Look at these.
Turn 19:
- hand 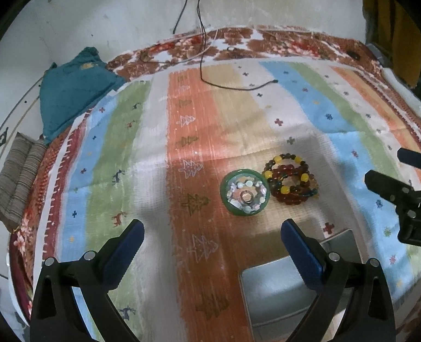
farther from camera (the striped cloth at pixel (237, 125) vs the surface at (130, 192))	the striped cloth at pixel (237, 125)
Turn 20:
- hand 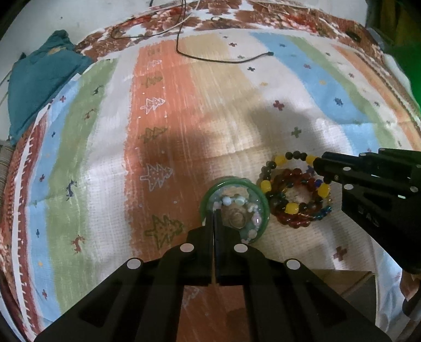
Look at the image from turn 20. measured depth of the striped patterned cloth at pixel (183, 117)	23 cm
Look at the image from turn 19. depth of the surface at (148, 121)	37 cm
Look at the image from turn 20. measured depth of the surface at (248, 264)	7 cm
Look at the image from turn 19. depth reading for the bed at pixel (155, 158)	30 cm
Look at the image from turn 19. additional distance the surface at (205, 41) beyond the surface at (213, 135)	30 cm
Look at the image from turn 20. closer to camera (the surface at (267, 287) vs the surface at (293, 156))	the surface at (267, 287)
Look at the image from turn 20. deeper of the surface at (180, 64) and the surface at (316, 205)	the surface at (180, 64)
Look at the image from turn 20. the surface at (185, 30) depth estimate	39 cm
